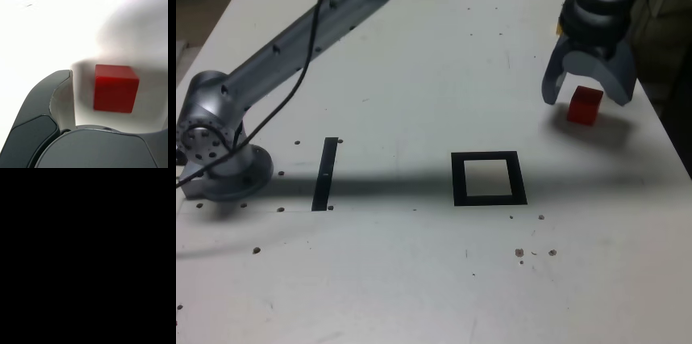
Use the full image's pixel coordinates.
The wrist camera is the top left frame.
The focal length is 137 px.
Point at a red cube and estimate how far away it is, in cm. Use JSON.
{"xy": [115, 88], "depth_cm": 12.6}
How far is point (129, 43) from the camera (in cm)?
14.9
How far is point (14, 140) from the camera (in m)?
0.064
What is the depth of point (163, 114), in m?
0.179
